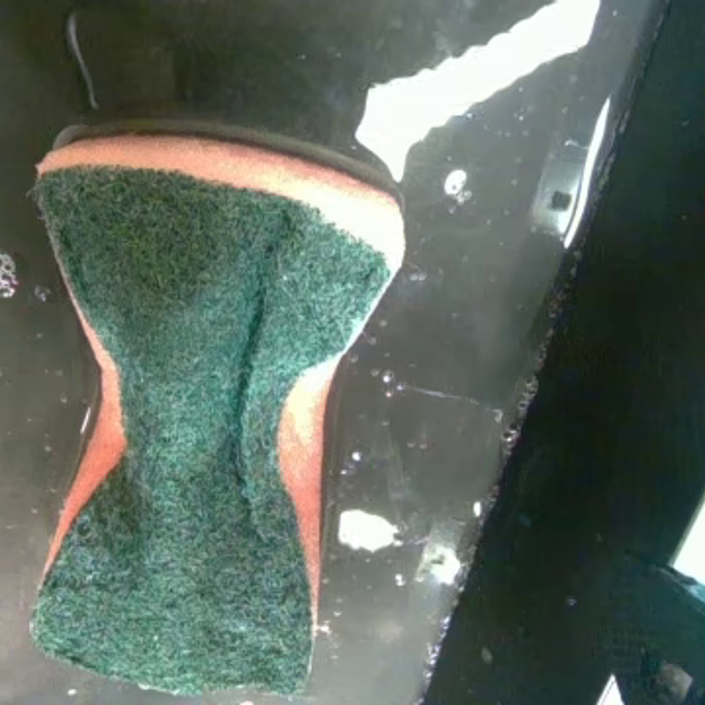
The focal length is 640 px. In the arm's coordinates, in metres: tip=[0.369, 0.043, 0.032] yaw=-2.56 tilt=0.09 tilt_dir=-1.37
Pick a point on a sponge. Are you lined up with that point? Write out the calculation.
Sponge: at (228, 245)
Where the gripper would land: (290, 533)
Offset right in the picture ≈ -0.009 m
Offset up in the picture ≈ 0.049 m
Picture right, in the arm's axes = (cos(yaw), sin(yaw)) = (cos(-2.56), sin(-2.56)) = (-0.836, -0.549)
Picture up, in the arm's axes = (-sin(yaw), cos(yaw)) = (0.549, -0.836)
Move = offset right × picture right + offset up × picture up = -0.009 × (-0.836, -0.549) + 0.049 × (0.549, -0.836) = (0.034, -0.036) m
Goal = tip + move = (0.369, 0.043) + (0.034, -0.036) = (0.403, 0.007) m
Distance to move = √(0.034² + (-0.036)²) = 0.050 m
Lined up (within 0.02 m)? 0.050 ≥ 0.02, so no
